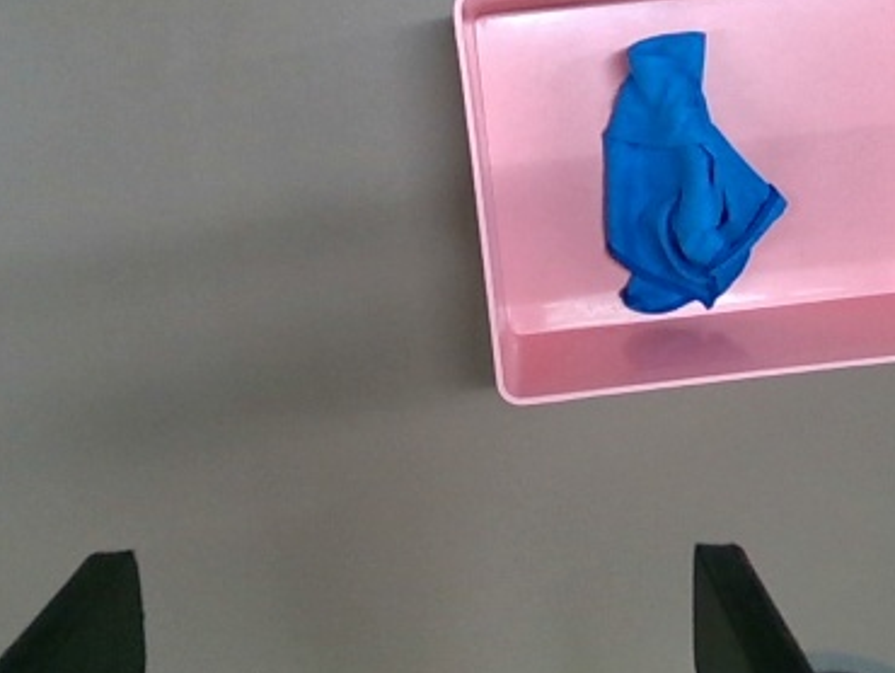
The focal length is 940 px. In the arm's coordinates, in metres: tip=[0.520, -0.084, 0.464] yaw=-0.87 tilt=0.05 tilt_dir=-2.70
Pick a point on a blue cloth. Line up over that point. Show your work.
Blue cloth: pixel (685, 209)
Spot straight below the gripper: (466, 196)
Offset right in the picture ≈ 0.137 m
Offset up in the picture ≈ -0.005 m
Picture right, in the arm's axes = (cos(yaw), sin(yaw)) = (cos(-0.87), sin(-0.87)) = (0.645, -0.764)
Picture up, in the arm's axes = (-sin(yaw), cos(yaw)) = (0.764, 0.645)
Move = offset right × picture right + offset up × picture up = 0.137 × (0.645, -0.764) + (-0.005) × (0.764, 0.645) = (0.085, -0.108) m
Goal = tip + move = (0.520, -0.084) + (0.085, -0.108) = (0.605, -0.192) m
Length of the move = √(0.085² + (-0.108)²) = 0.137 m
Already lined up (within 0.02 m)? 0.137 ≥ 0.02, so no
